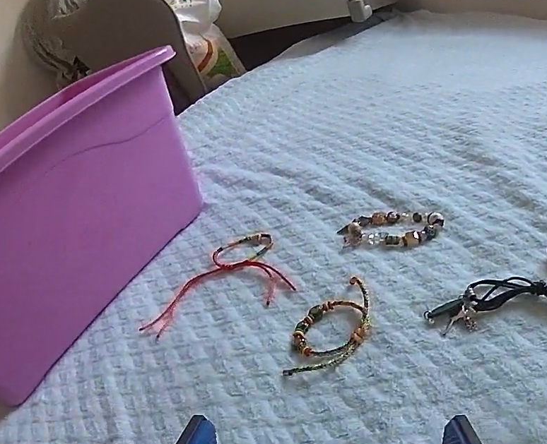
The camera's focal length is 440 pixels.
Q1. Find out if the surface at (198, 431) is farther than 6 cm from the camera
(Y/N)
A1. Y

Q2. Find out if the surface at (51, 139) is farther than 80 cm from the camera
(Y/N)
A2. N

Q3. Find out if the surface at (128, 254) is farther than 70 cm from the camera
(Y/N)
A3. N

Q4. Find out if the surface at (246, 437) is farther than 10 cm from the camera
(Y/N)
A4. Y

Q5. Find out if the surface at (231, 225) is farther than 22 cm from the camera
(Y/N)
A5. Y

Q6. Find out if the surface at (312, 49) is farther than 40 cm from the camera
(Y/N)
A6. Y

